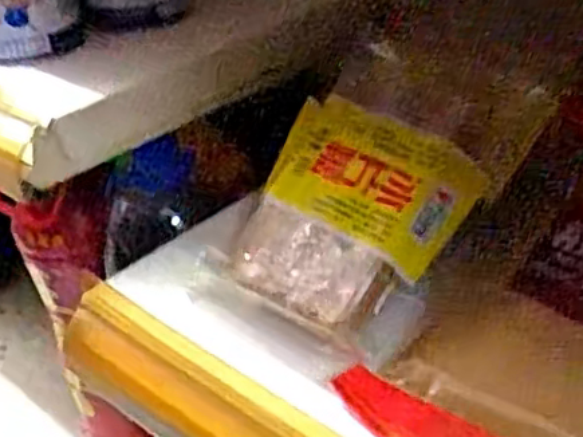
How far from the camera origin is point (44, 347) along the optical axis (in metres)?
0.873

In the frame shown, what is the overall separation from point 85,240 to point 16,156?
0.598ft

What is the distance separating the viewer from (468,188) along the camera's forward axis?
1.212ft

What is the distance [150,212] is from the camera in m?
0.549

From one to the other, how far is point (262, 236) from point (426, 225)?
0.082 m

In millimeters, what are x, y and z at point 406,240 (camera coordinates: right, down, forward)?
(53, 10, 364)

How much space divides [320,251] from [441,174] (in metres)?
0.067

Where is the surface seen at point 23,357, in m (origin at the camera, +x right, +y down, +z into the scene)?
(-0.292, 0.151, 0.871)

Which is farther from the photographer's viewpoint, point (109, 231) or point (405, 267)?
point (109, 231)

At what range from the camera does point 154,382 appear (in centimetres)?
39.1

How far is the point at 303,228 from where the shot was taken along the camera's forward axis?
1.267 feet

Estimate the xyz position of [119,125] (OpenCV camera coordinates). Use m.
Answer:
(-0.087, -0.047, 0.406)

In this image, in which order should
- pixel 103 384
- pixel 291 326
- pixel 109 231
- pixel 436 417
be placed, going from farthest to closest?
1. pixel 109 231
2. pixel 103 384
3. pixel 291 326
4. pixel 436 417

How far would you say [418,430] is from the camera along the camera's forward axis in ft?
1.091

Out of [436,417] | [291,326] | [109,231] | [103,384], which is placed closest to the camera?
[436,417]

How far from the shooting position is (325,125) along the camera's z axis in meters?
0.404

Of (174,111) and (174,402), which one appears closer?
(174,402)

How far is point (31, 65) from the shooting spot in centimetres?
43.9

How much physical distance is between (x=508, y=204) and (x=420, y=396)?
0.100 meters

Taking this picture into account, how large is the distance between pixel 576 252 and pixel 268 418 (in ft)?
0.531

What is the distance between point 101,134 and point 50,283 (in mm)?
232

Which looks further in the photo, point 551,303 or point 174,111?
point 174,111

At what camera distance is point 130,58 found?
44.0cm
